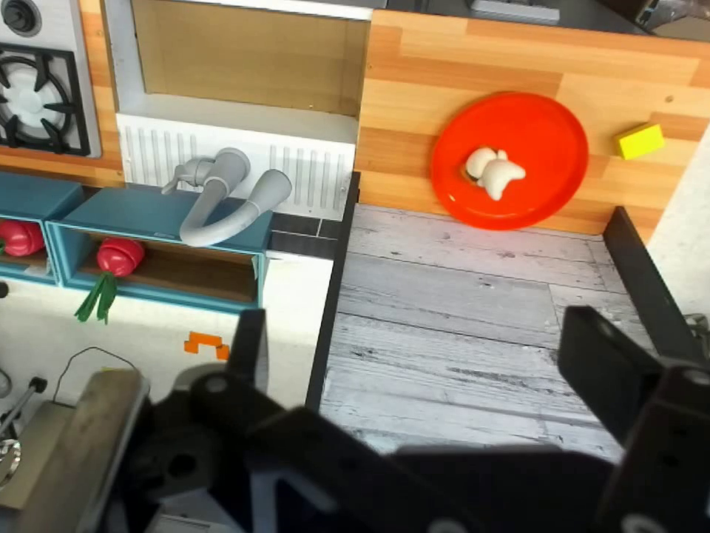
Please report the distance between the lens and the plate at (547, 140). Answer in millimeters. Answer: 660 millimeters
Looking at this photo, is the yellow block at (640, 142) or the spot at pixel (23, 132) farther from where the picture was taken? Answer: the spot at pixel (23, 132)
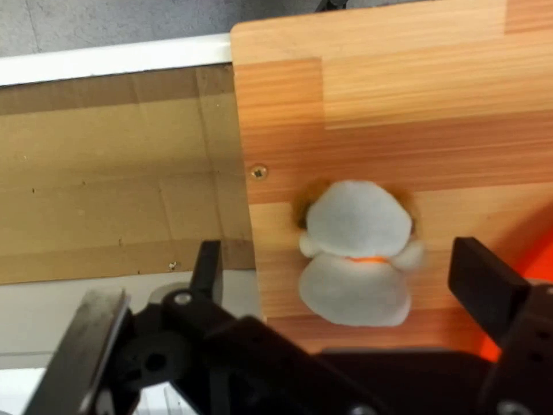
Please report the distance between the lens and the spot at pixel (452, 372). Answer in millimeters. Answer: 90 millimeters
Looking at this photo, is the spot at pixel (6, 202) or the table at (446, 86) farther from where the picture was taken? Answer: the spot at pixel (6, 202)
